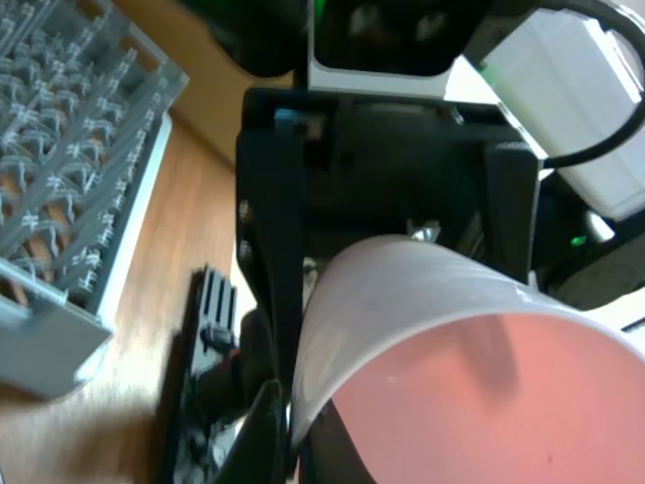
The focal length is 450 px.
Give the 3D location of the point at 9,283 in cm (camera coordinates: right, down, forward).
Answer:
(-22.2, 2.9, 30.4)

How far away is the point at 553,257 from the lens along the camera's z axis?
0.342 m

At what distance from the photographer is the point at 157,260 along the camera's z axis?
550 millimetres

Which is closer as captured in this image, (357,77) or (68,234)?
(357,77)

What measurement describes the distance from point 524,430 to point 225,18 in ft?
0.643

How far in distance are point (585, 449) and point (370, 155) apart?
107mm

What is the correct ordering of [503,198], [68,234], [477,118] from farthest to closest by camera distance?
[68,234] → [477,118] → [503,198]

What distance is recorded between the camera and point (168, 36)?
694 mm

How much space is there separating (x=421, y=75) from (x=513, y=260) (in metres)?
0.072

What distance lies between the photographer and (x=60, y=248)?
0.421 meters

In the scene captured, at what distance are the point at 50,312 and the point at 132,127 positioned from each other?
1.147 ft

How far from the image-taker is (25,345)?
312 mm

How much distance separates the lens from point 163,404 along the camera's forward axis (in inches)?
17.42

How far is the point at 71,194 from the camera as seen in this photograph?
46.3 cm

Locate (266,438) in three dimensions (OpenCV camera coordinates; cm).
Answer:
(-0.9, 3.0, 6.8)

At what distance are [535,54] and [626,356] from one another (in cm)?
18.6

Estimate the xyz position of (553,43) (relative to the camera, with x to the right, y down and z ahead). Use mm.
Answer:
(117, -100, 234)

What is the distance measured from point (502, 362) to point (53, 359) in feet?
1.060

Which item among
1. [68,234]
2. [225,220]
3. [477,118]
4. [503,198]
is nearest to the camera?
[503,198]

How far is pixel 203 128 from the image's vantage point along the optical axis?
828 mm

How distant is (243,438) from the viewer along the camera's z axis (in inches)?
2.68

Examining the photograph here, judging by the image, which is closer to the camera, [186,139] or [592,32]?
[592,32]
